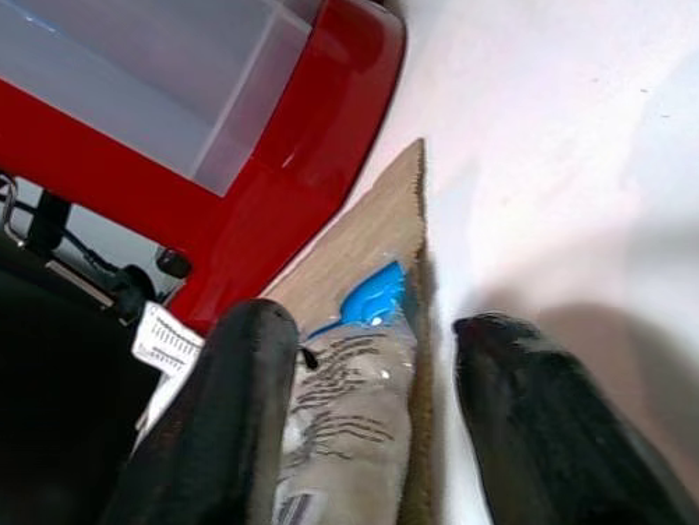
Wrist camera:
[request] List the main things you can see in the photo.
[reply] There is a glossy machine-like object with a clear container, a piece of cardboard, a plastic packet with printing on it, a small blue plastic item, a white label and two dark gripper fingers.
[request] How much is the distance from pixel (329, 344) to the packet seen at (341, 467)? Round it.
[reply] 6 centimeters
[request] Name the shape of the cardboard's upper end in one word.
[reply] Pointed
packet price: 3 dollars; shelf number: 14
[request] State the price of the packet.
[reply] 3 dollars
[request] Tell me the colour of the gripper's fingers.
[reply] The gripper's fingers are black.
